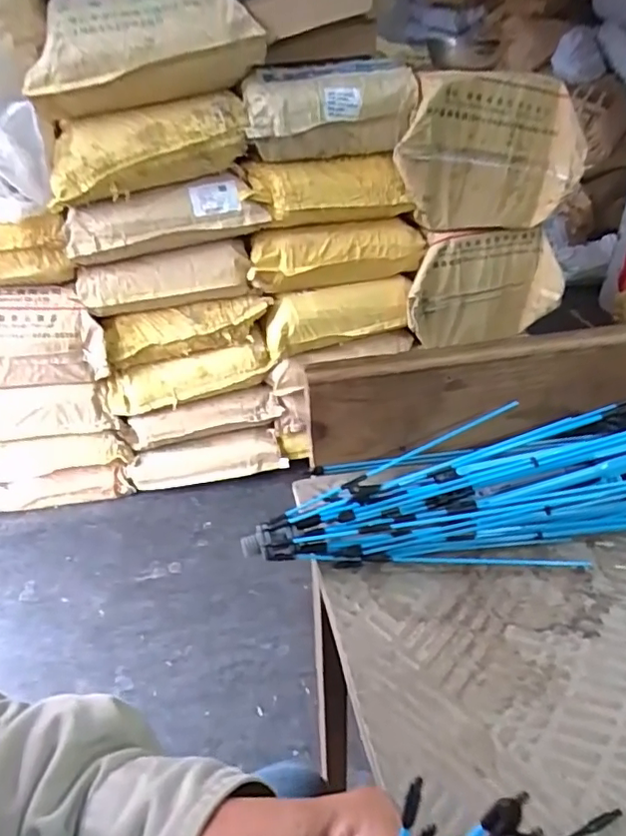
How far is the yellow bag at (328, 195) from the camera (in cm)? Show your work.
Edges: (252, 194), (404, 187)
Actual size ≈ 36.0 cm
Size in pixels = √((404 − 252)² + (194 − 187)²) = 152 px
Focal length ≈ 560 px
Distance = focal length × actual size / size in pixels = 560 × 36.0 / 152 = 132.6 cm
